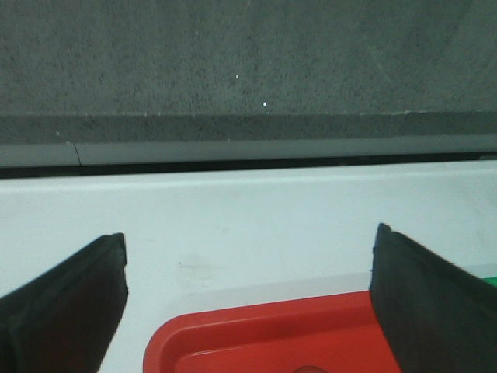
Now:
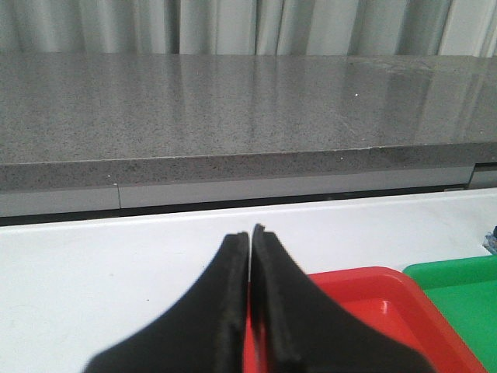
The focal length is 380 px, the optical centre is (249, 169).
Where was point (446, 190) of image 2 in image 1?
[481, 159]
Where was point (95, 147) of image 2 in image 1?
[38, 88]
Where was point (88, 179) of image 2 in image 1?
[29, 135]
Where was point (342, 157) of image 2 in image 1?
[369, 122]
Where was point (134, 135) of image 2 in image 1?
[94, 68]
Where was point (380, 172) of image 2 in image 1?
[412, 137]
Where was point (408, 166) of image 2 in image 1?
[448, 135]
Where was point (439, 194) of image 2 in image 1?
[474, 164]
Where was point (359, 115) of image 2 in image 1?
[398, 49]
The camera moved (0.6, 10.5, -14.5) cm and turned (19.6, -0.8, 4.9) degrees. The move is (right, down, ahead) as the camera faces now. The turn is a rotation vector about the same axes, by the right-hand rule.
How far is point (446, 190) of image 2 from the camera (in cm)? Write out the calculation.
Same point in image 1: (481, 159)
Lens distortion: small
With the camera's turn undone = (481, 159) rotated by (-19.6, 0.8, -4.9) degrees = (502, 272)
Parallax in y = 272 − 190 = 82 px
Pixels from centre = 272 − 169 = 103 px
Depth = (focal length × move down − pixels from centre × move ahead) / parallax = (380 × 10.5 − 103 × (-14.5)) / 82 = (3990 − (-1493.5)) / 82 = 5483.5 / 82 = 66.9 cm
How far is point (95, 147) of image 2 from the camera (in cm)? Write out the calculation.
Same point in image 1: (38, 88)
Lens distortion: small
With the camera's turn undone = (38, 88) rotated by (-19.6, 0.8, -4.9) degrees = (46, 237)
Parallax in y = 237 − 147 = 90 px
Pixels from centre = 237 − 169 = 68 px
Depth = (focal length × move down − pixels from centre × move ahead) / parallax = (380 × 10.5 − 68 × (-14.5)) / 90 = (3990 − (-986)) / 90 = 4976 / 90 = 55.3 cm
